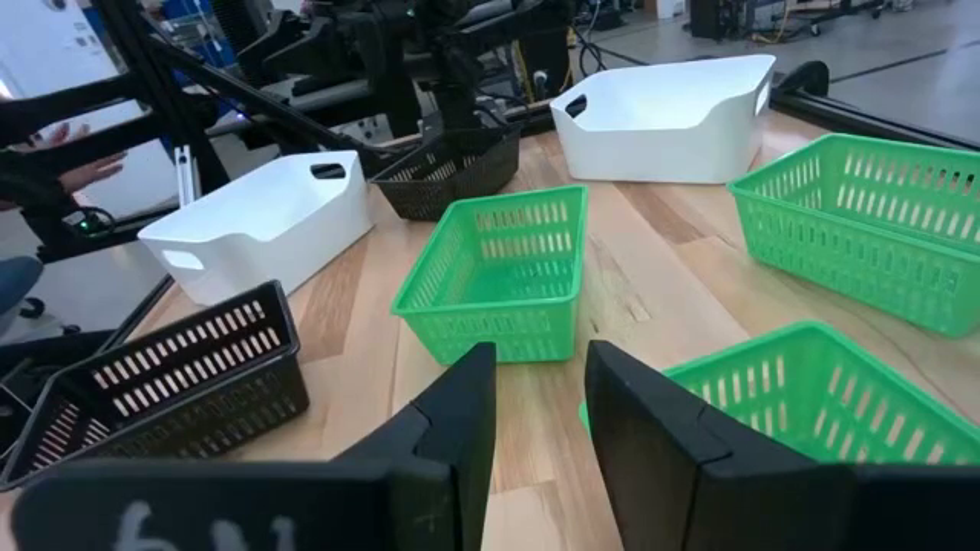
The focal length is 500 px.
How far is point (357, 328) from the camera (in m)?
0.401
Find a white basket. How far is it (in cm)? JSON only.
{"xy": [665, 129], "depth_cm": 45.5}
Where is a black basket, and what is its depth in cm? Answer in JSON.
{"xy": [420, 185], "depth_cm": 50.3}
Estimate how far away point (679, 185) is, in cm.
48.4
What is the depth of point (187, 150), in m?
0.639
